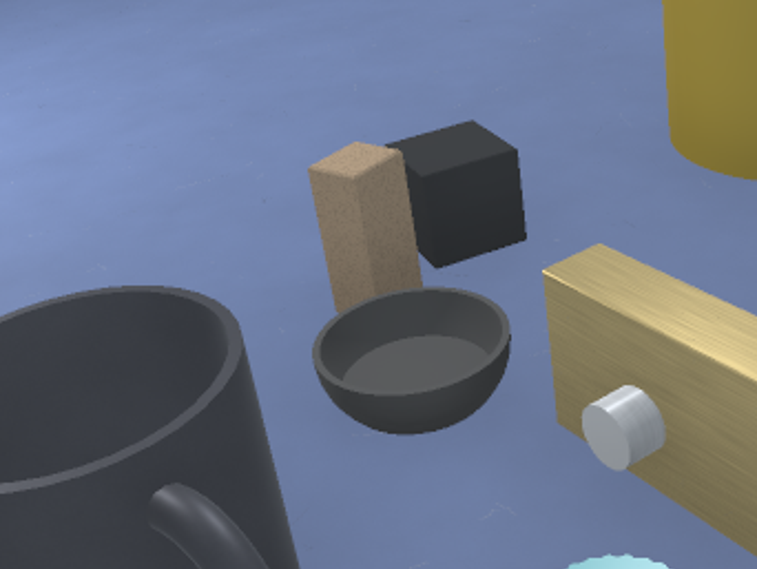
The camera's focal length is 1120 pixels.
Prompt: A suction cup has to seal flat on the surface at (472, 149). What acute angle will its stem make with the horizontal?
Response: about 89 degrees

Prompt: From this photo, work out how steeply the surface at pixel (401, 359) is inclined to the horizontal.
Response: about 0 degrees

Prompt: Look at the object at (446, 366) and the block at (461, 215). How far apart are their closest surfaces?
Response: about 48 mm

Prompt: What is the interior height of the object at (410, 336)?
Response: about 15 mm

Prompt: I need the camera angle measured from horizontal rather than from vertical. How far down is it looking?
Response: about 29 degrees

